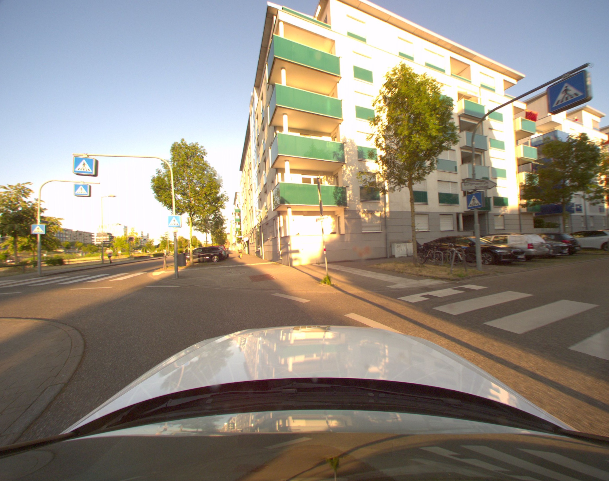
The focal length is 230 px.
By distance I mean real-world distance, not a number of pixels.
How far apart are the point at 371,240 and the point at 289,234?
19.5 feet

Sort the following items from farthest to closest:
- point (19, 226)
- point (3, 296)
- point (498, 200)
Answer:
point (498, 200) > point (19, 226) > point (3, 296)

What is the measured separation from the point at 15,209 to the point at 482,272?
28500 mm

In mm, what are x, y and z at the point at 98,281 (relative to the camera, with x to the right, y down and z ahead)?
(-10257, 2039, 11102)

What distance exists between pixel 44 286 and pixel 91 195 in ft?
27.0

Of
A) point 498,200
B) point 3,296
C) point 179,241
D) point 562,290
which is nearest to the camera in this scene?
point 562,290

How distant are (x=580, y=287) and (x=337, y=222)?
461 inches

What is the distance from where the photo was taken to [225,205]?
19.0 m

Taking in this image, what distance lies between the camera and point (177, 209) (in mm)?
16075

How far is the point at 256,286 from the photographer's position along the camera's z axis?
808 cm

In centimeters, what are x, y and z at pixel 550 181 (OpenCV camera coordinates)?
(1922, -453, 1810)

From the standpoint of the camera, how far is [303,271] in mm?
10838

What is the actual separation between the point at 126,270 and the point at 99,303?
12.9 meters

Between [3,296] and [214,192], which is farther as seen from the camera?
[214,192]

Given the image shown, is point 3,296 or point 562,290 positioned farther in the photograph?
point 3,296

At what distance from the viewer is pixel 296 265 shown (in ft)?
43.7

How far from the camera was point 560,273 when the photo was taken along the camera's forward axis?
8.38 m

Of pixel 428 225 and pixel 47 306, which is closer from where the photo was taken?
pixel 47 306

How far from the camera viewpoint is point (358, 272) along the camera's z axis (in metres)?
9.76

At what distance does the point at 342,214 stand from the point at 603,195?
24.9 metres

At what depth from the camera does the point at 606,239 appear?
15.8 meters

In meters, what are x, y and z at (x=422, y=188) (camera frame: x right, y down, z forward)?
(9.01, -3.97, 18.09)

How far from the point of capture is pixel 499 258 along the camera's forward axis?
10.6 meters
